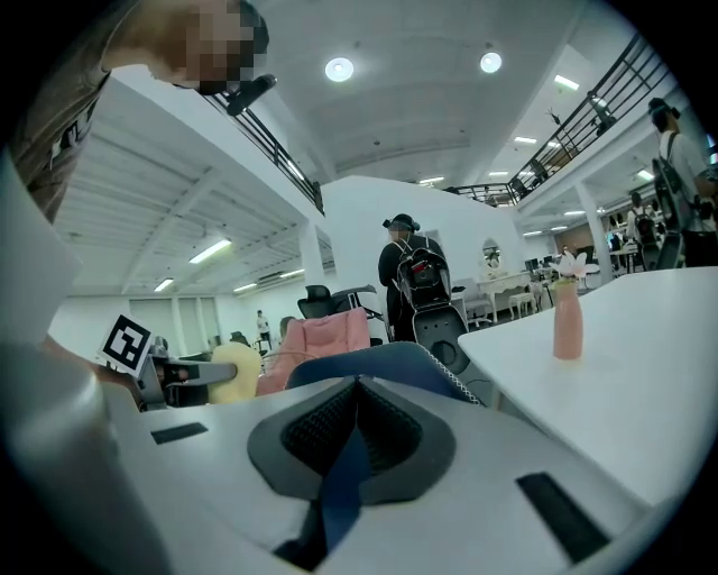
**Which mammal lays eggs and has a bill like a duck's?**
The platypus

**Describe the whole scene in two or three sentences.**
This is a fisheye view of a large, bright indoor space with white walls, ceiling lights and an upper level with dark railings. Several people are around the room, some wearing caps and carrying equipment on their backs. Nearby are a white table with a pink vase holding a flower, a pink chair and a dark blue chair, with dark gripper jaws at the front.

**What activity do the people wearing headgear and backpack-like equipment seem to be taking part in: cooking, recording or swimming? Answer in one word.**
Recording

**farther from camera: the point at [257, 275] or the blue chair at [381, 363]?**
point at [257, 275]

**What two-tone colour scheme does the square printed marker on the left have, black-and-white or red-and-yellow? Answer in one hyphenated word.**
Black-and-white

